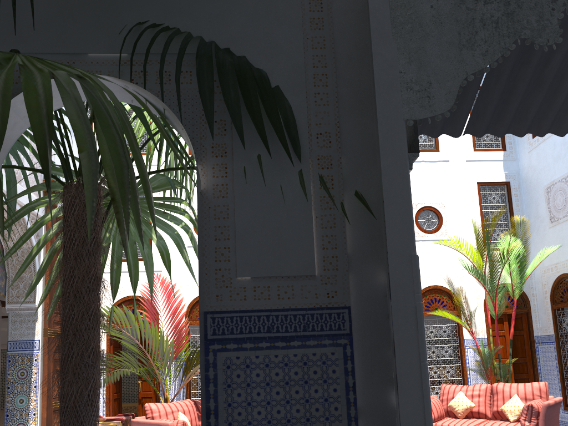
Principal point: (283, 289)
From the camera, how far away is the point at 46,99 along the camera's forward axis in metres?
1.12

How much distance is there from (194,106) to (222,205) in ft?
1.17

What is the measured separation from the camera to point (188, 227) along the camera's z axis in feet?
9.38

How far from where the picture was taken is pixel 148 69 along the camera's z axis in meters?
1.65

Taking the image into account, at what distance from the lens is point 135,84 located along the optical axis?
1480mm

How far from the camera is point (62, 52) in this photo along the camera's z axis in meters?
1.63

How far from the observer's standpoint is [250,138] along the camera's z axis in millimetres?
1631

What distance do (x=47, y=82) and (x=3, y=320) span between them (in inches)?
243

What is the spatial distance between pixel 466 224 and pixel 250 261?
5.68 meters

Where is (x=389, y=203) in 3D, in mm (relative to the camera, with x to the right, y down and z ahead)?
(290, -238, 1339)

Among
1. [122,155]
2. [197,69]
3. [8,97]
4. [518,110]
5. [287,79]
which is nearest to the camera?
[8,97]

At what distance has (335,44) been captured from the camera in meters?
1.73

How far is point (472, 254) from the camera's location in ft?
19.9

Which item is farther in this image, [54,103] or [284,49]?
[284,49]

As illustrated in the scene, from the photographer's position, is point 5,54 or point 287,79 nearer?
point 5,54

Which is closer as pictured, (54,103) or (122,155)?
(122,155)

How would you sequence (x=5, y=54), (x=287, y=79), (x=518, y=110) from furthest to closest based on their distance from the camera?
(x=518, y=110) → (x=287, y=79) → (x=5, y=54)

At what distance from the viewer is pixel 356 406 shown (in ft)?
5.03

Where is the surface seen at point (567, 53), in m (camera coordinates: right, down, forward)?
(1.28, -1.07, 2.20)

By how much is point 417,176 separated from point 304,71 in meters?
5.30

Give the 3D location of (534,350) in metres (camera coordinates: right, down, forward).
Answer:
(3.29, 0.80, 6.38)

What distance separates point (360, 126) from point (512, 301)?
559 cm

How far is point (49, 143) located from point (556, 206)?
6.28 metres
